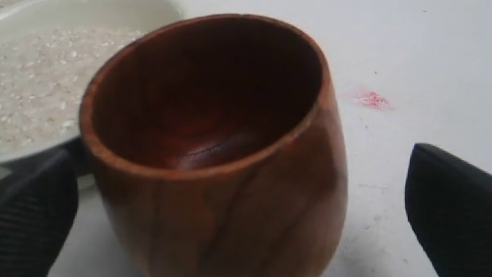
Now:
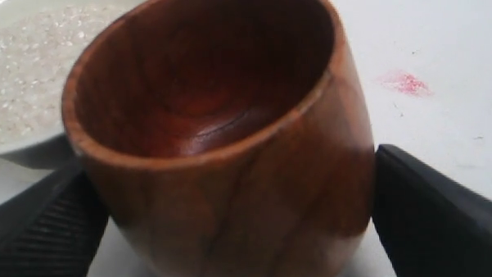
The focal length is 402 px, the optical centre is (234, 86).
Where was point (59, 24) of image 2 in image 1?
[50, 45]
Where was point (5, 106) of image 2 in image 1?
[3, 119]
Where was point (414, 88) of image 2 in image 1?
[377, 103]
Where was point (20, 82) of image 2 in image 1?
[17, 97]
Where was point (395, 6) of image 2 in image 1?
[359, 32]
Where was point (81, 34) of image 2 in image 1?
[74, 53]
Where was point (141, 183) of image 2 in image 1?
moved
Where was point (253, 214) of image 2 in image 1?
moved
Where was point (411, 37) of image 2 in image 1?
[373, 59]
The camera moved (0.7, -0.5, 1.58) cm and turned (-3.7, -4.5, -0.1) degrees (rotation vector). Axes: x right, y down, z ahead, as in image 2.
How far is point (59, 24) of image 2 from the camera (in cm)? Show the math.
In image 1: (50, 45)
Lens distortion: small
With the camera's turn undone = (50, 45) rotated by (3.7, 4.5, 0.1) degrees = (86, 20)
Disparity in x = 86 - 59 = 27 px
Pixels from centre = 86 - 234 = -148 px
Depth = (focal length × move right - pixels from centre × move ahead) / disparity = (402 × 0.7 - (-148) × 1.58) / 27 = (281.4 - (-233.84)) / 27 = 515.24 / 27 = 19.1 cm
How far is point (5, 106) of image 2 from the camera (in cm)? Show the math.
In image 1: (3, 119)
Lens distortion: small
With the camera's turn undone = (3, 119) rotated by (3.7, 4.5, 0.1) degrees = (44, 92)
Disparity in x = 44 - 5 = 39 px
Pixels from centre = 44 - 234 = -190 px
Depth = (focal length × move right - pixels from centre × move ahead) / disparity = (402 × 0.7 - (-190) × 1.58) / 39 = (281.4 - (-300.2)) / 39 = 581.6 / 39 = 14.9 cm
